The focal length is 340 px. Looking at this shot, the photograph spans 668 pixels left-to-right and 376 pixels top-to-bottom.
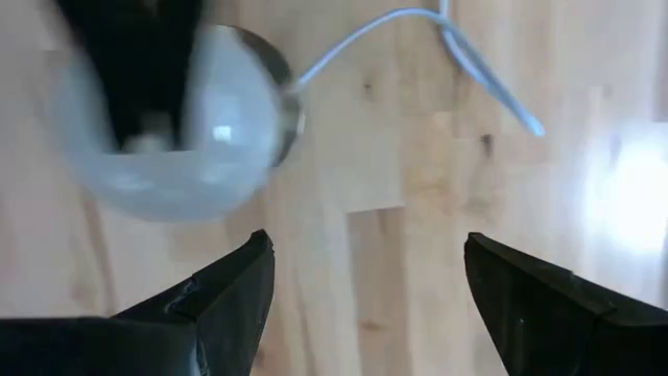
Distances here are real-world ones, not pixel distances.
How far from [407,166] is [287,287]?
128 mm

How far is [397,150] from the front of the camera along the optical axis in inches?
9.73

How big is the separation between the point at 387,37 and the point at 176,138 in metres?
0.202

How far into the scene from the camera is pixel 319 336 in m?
0.267

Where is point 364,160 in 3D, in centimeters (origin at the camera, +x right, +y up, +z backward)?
(1.8, 2.2, -24.5)

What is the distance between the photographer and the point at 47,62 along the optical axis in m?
0.203

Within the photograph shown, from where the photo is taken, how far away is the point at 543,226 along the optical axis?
279mm

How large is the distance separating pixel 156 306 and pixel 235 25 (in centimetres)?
20.1

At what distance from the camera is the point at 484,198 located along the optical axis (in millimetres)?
266

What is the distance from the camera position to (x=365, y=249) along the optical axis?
0.847 feet

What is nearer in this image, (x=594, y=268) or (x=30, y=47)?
(x=30, y=47)

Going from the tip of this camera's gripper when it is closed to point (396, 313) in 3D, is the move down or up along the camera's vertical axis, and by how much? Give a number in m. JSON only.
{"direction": "down", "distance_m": 0.081}

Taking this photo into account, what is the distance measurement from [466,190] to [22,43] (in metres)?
0.305

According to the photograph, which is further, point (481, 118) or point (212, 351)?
point (481, 118)

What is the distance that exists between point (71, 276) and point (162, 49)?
0.246 meters

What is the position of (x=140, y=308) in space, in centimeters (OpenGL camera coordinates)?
(-3.6, -2.1, -6.0)

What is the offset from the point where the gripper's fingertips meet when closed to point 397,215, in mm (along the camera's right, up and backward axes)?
(32, -1, -148)

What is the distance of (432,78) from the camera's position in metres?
0.241

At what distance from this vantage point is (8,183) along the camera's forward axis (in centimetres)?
21.2

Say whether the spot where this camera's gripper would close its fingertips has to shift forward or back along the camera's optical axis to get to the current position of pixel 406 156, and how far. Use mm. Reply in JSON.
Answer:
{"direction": "forward", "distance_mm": 140}

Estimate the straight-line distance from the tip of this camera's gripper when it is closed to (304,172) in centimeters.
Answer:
13.9

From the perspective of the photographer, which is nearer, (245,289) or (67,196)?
(245,289)

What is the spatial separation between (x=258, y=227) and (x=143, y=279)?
8.8cm

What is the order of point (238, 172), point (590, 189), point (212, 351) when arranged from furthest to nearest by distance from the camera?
1. point (590, 189)
2. point (238, 172)
3. point (212, 351)

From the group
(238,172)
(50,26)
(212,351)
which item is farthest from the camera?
(50,26)

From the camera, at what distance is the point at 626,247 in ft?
0.974

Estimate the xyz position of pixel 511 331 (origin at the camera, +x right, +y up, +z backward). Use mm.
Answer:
(41, -34, -81)
